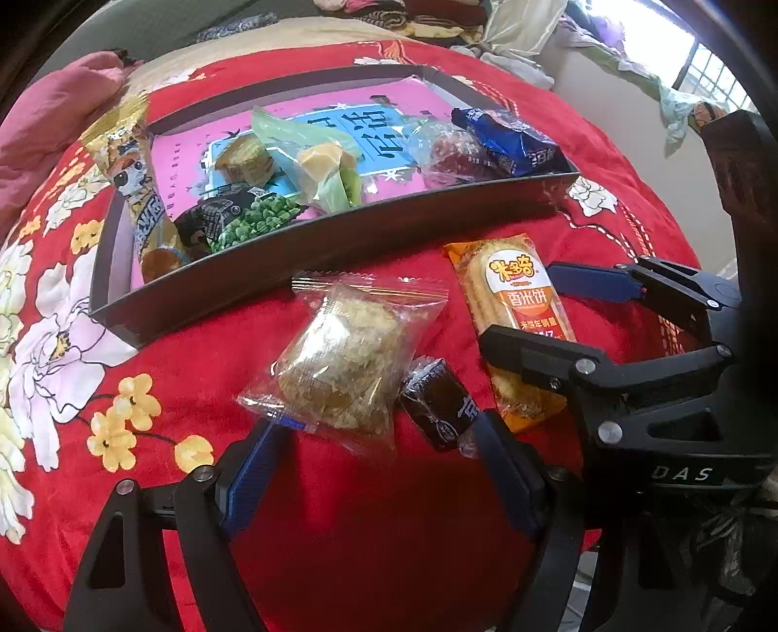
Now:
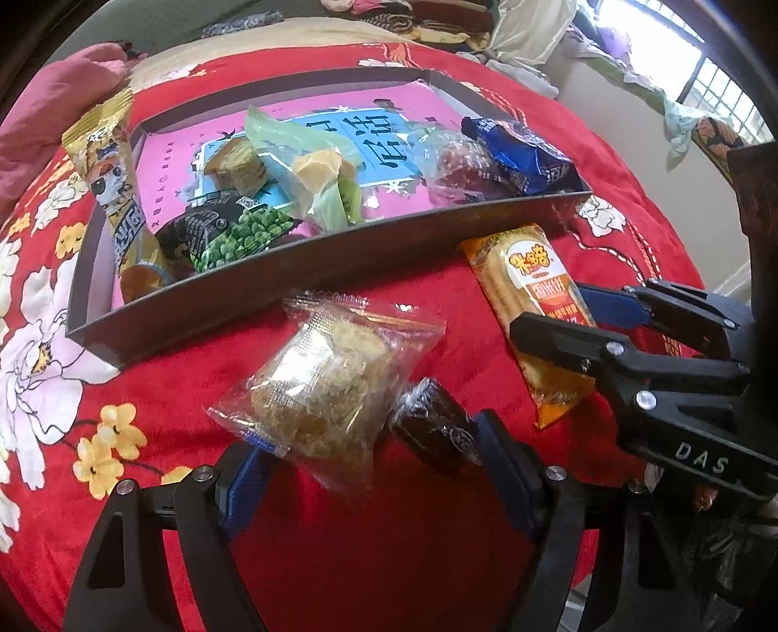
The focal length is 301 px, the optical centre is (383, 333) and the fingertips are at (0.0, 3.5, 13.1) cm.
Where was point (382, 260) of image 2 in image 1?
[382, 238]
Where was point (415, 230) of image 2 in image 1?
[411, 210]
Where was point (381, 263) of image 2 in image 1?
[381, 241]
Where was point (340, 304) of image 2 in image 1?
[348, 282]
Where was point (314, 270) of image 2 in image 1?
[320, 249]
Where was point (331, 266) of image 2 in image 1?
[336, 246]
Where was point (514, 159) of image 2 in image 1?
[501, 144]
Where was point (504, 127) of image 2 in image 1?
[491, 115]
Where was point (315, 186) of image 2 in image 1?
[319, 175]
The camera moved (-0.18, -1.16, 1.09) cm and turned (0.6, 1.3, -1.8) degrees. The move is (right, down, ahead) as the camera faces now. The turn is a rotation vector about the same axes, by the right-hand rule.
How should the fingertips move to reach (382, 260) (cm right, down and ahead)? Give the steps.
In image 1: (382, 238)
Lens distortion: too large to triangulate
Depth by eye ≈ 12.7 cm
Right of the camera = (x - centre x) × depth / focal length = (382 - 383) × 12.7 / 301 = 0.0 cm
Down from the camera = (y - centre y) × depth / focal length = (260 - 333) × 12.7 / 301 = -3.1 cm
From the fingertips = (right, down, depth) - fingertips = (0.0, -3.1, 12.7) - (0.0, 3.5, 13.1) = (0.0, -6.6, -0.4) cm
Between the fingers? no
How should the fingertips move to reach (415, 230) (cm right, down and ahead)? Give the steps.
In image 1: (411, 210)
Lens distortion: too large to triangulate
Depth by eye ≈ 11.9 cm
Right of the camera = (x - centre x) × depth / focal length = (415 - 383) × 11.9 / 301 = 1.3 cm
Down from the camera = (y - centre y) × depth / focal length = (230 - 333) × 11.9 / 301 = -4.1 cm
From the fingertips = (right, down, depth) - fingertips = (1.3, -4.1, 11.9) - (0.0, 3.5, 13.1) = (1.3, -7.6, -1.2) cm
Between the fingers? no
